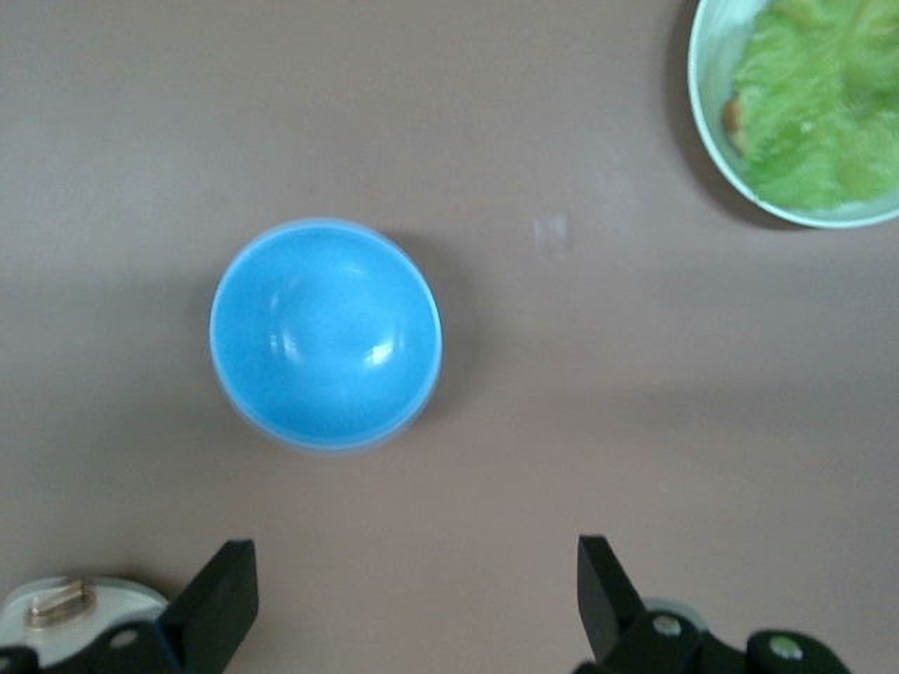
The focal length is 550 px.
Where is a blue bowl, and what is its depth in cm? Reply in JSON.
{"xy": [326, 337], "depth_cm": 36.6}
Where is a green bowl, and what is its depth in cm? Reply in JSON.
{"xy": [722, 21], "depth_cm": 31.5}
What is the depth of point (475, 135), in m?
0.341
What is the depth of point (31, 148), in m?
0.342
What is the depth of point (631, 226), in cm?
35.2
